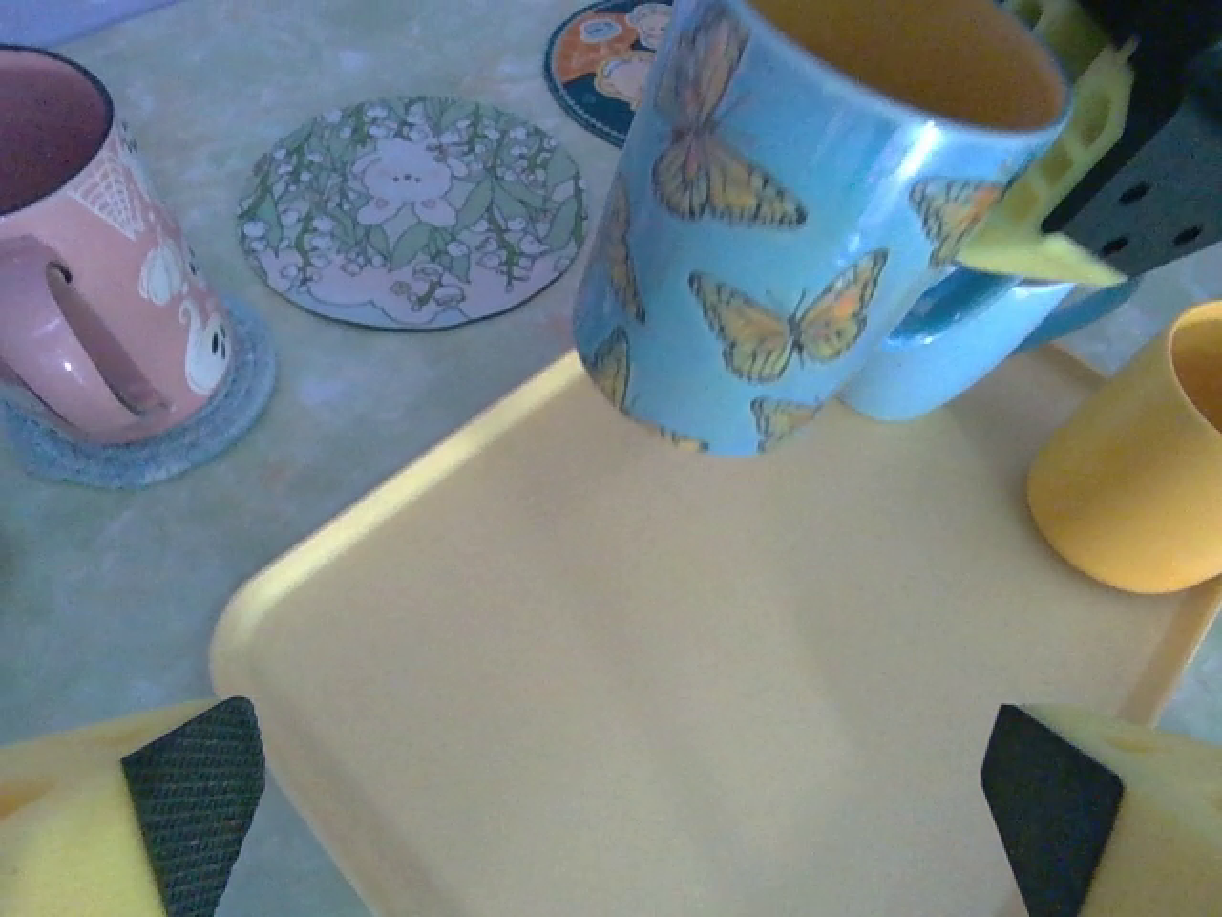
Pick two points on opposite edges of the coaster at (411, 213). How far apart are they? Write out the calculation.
Actual size ≈ 17.9 cm
Edge pixels: (239, 213), (587, 213)
Size in the image = 587 - 239 = 348 px
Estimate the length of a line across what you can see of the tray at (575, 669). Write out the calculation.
Actual size ≈ 38.0 cm
Edge pixels: (216, 632), (1205, 632)
Size in the image = 1205 - 216 = 989 px
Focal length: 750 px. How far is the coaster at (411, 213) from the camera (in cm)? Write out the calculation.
Distance = focal length × actual size / size in the image = 750 × 17.9 / 348 = 38.6 cm
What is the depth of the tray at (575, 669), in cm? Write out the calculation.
Distance = focal length × actual size / size in the image = 750 × 38.0 / 989 = 28.8 cm
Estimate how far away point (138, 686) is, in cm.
26.4
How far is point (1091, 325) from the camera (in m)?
0.397
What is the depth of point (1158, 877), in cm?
6.9
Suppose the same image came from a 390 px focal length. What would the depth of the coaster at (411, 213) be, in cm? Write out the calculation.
Distance = focal length × actual size / size in the image = 390 × 17.9 / 348 = 20.1 cm
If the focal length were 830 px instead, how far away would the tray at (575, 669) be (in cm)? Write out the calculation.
Distance = focal length × actual size / size in the image = 830 × 38.0 / 989 = 31.9 cm
